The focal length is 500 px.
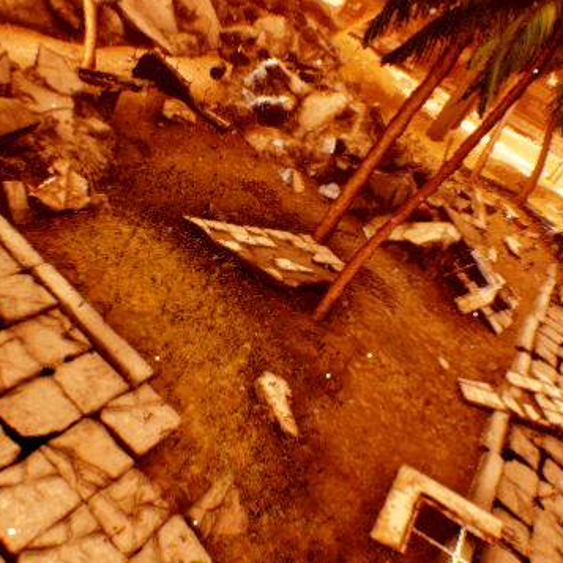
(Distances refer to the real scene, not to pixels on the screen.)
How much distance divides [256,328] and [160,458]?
3817mm

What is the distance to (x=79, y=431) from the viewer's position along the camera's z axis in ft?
20.2

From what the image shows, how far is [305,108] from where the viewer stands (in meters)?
19.1

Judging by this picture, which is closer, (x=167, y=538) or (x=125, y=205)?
(x=167, y=538)

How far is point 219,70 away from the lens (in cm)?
1948

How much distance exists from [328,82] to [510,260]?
9.84 meters

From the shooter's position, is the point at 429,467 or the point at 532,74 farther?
the point at 429,467

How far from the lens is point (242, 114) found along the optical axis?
696 inches

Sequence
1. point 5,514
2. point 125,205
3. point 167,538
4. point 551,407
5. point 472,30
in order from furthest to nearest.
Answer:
point 551,407 → point 125,205 → point 472,30 → point 167,538 → point 5,514

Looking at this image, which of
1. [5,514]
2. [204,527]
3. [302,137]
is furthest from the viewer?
[302,137]

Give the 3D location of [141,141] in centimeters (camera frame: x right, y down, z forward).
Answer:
(-414, -414, 1424)

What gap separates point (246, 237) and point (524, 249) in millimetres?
14076

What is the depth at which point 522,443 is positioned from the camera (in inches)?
465

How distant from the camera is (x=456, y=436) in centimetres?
1109

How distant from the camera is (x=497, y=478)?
34.1 feet

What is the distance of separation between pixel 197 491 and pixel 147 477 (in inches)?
26.6

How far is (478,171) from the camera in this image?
26.3 meters

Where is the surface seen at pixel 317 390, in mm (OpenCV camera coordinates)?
(660, 2074, 10064)

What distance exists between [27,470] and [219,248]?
6.49 metres

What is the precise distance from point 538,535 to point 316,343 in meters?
5.20

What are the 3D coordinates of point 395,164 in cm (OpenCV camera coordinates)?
(386, -410, 1759)

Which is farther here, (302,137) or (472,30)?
(302,137)

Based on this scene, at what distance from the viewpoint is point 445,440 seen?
10.8 m
